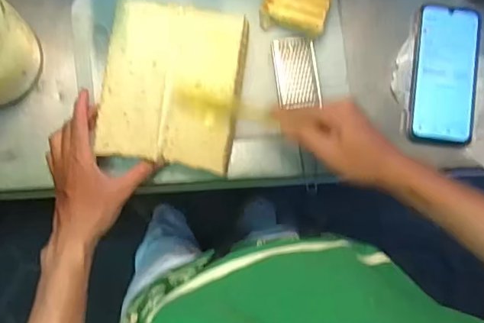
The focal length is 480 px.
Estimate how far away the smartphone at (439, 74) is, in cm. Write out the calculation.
Edge pixels: (451, 6), (439, 145)
True size parallel to the image plane ≈ 17.3 cm
Size in the image = √((451 − 439)² + (145 − 6)²) = 140 px
Distance = focal length × true size / size in the image = 480 × 17.3 / 140 = 59.3 cm
